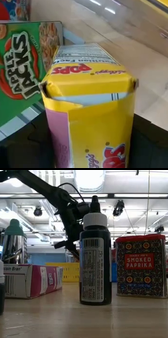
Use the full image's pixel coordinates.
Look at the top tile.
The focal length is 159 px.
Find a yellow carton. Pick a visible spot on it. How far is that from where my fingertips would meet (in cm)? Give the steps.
Where the fingertips would meet: at (86, 109), depth: about 11.0 cm
Yellow carton: at (84, 104), depth: about 5.8 cm
Forward = object depth - fingertip depth = 5.8 - 11.0 = -5.2 cm
Right of the fingertips: about -0.5 cm
Down from the fingertips: about -1.1 cm
Total distance = sqrt(forward^2 + right^2 + down^2) = sqrt((-5.2)^2 + (-0.5)^2 + (-1.1)^2) = 5.3 cm
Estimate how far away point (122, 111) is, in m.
0.061
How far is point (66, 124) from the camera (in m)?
0.061
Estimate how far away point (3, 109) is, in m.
0.109
